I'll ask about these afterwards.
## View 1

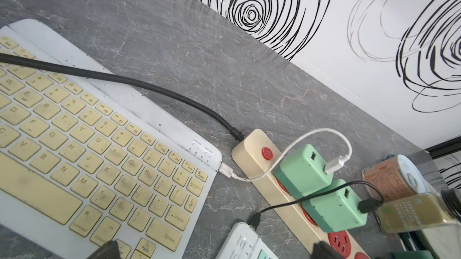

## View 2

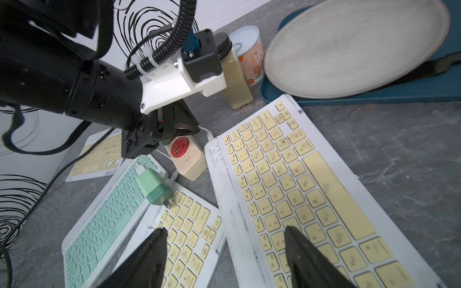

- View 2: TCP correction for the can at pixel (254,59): right 5cm and up 8cm
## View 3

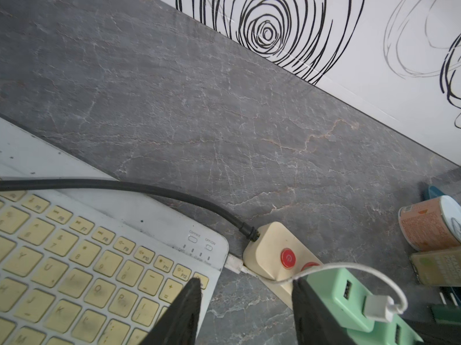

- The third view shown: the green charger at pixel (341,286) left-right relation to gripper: right
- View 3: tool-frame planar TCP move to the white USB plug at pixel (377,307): right 9cm and down 5cm
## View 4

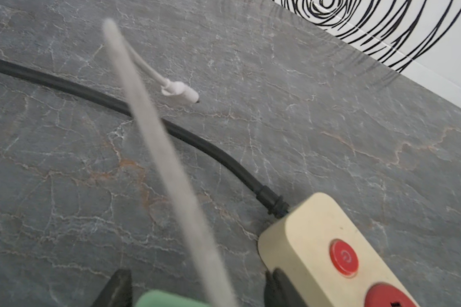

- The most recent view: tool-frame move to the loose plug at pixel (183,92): left 1cm, up 0cm and forward 14cm
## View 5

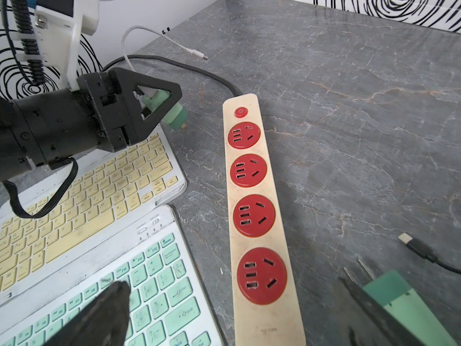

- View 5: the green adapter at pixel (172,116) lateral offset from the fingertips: left 7cm
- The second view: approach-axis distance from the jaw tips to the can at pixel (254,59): 24cm
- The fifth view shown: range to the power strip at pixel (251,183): 21cm
